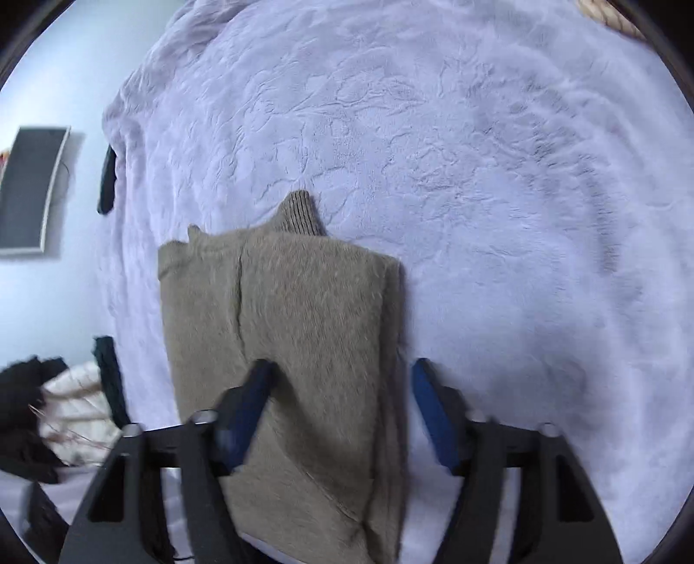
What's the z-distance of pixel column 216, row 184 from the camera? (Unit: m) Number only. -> 0.23
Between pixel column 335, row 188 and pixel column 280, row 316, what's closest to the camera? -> pixel column 280, row 316
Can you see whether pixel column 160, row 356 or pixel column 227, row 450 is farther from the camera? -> pixel column 160, row 356
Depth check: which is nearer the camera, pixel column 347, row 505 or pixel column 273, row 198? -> pixel column 347, row 505
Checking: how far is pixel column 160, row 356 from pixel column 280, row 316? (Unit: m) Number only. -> 0.30
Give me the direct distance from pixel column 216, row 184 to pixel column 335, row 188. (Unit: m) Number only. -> 0.14
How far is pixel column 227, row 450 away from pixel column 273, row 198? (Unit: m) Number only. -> 0.17
